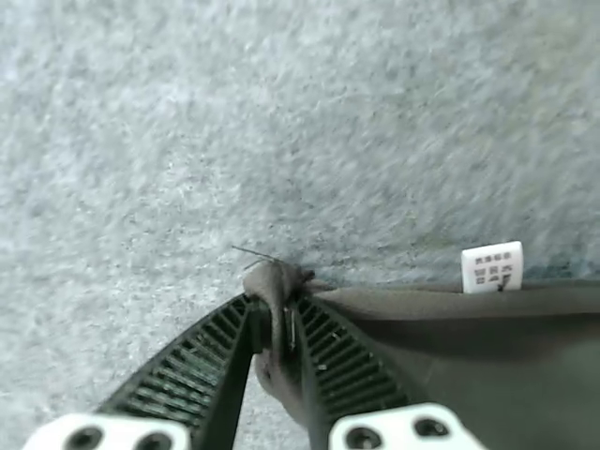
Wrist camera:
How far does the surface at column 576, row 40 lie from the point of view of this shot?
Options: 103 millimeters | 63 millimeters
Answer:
103 millimeters
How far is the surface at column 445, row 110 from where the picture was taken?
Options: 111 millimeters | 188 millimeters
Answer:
111 millimeters
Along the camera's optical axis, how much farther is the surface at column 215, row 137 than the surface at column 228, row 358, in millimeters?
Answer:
23 millimeters
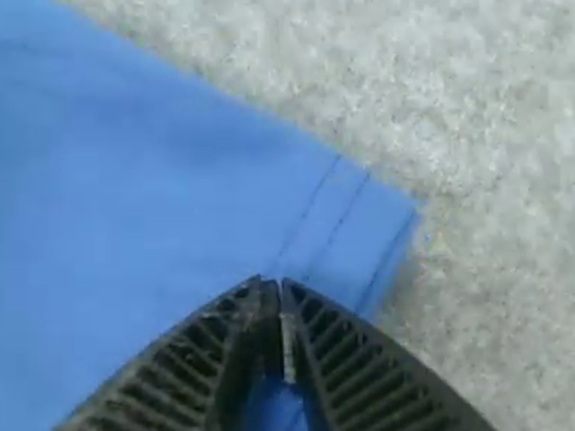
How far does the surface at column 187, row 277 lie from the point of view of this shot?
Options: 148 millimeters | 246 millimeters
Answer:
148 millimeters
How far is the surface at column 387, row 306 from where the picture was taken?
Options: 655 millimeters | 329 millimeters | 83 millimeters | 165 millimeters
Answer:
165 millimeters
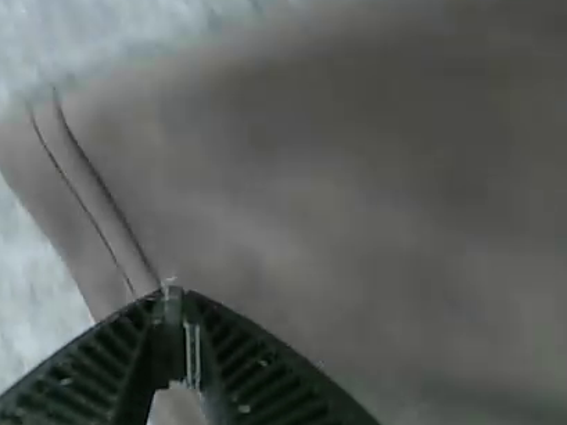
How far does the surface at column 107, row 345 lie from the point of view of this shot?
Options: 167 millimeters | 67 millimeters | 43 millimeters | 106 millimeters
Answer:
106 millimeters
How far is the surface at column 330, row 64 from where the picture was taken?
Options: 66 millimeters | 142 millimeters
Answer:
142 millimeters
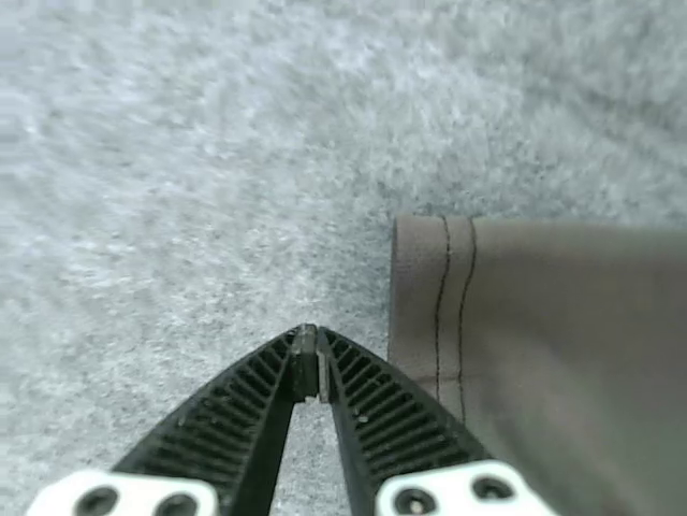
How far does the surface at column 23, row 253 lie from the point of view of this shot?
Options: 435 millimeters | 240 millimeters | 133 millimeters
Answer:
133 millimeters
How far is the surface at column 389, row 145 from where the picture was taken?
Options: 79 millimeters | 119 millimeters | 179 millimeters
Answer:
119 millimeters
